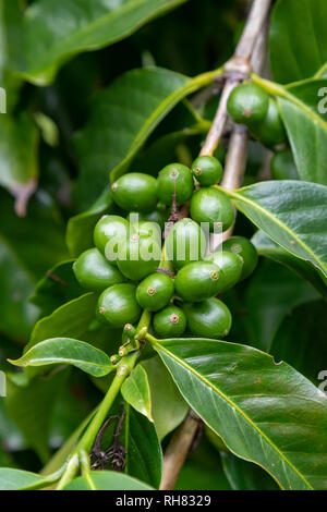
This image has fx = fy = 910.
Can you tell how far the green coffee cherry at x=96, y=271 is from the camera? Give it in cm. -> I'd say 27.9 cm.
Straight-line distance, the glossy green leaf at x=125, y=123 to the green coffee cherry at x=96, y=271? Give it in cm. -> The distance is about 10.6 cm.
Need depth of the glossy green leaf at x=125, y=123 from the camera. Give it in cm. -> About 36.7 cm.
Depth of the cluster of green coffee cherries at x=171, y=260 from the viewer? Give it in cm. -> The cluster of green coffee cherries at x=171, y=260 sits about 28.0 cm away.
